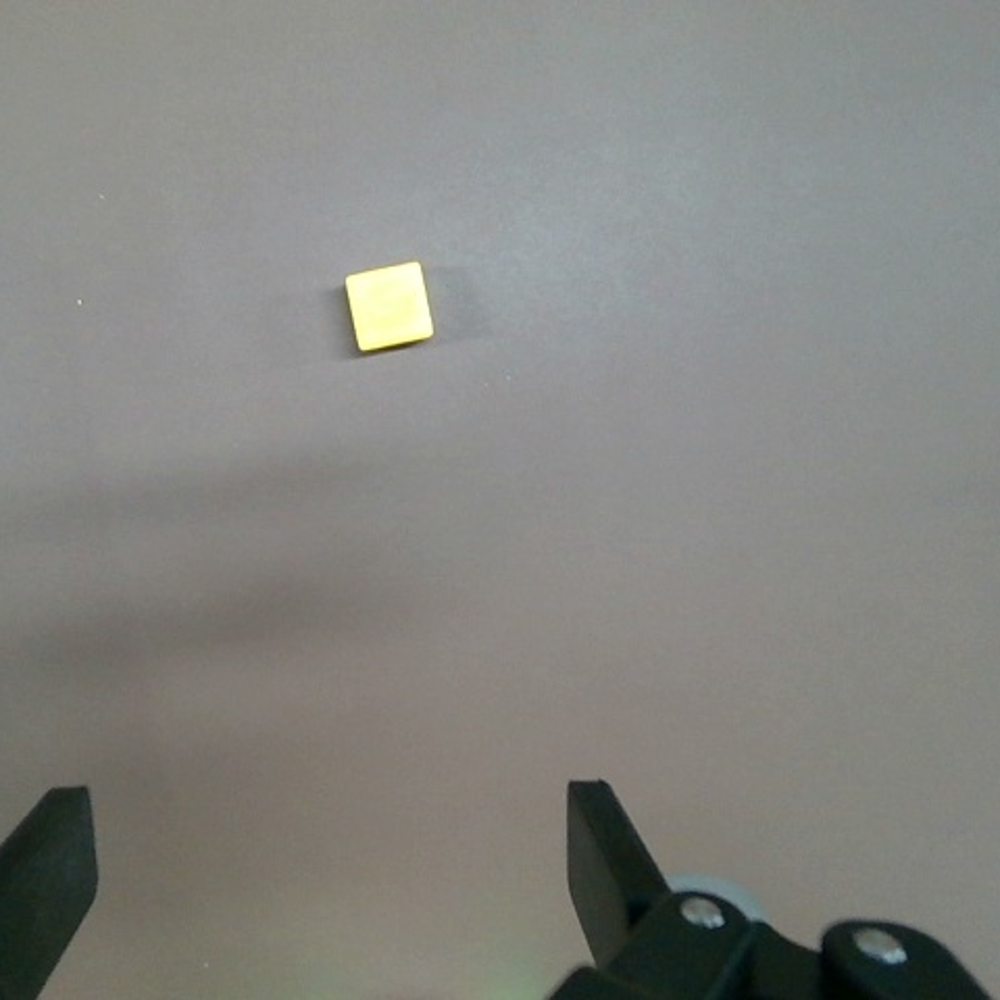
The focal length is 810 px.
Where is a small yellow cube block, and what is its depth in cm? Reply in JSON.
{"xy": [390, 307], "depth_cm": 52.9}
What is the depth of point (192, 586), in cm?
60.8
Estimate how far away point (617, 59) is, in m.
0.541
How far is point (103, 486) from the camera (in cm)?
59.4
